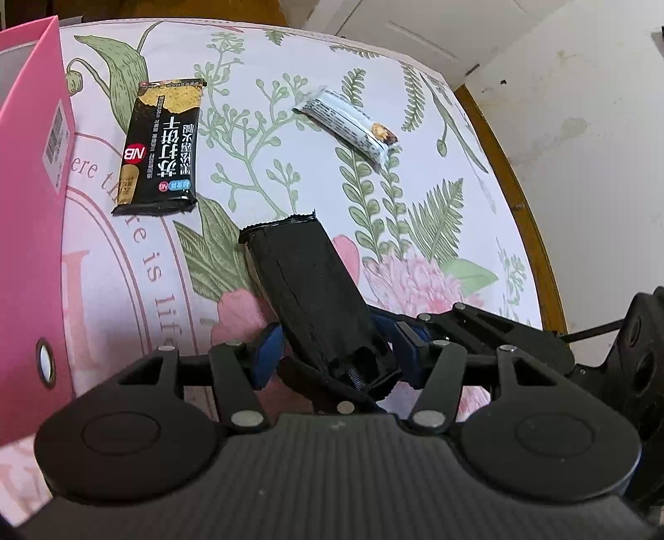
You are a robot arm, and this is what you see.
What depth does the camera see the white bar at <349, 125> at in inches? 10.4in
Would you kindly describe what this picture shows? A black robotic gripper reaches over a table covered with a floral and leaf-patterned cloth, where there are several wrapped packets and a pink box at the left edge.
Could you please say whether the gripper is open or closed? The gripper is partly open, with its jaws on either side of an object.
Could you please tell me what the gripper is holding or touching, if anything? A black packet
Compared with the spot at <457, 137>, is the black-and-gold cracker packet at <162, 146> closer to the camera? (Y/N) Y
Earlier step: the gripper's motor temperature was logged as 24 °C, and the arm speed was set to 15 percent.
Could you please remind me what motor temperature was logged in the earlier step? The logged motor temperature was 24 °C.
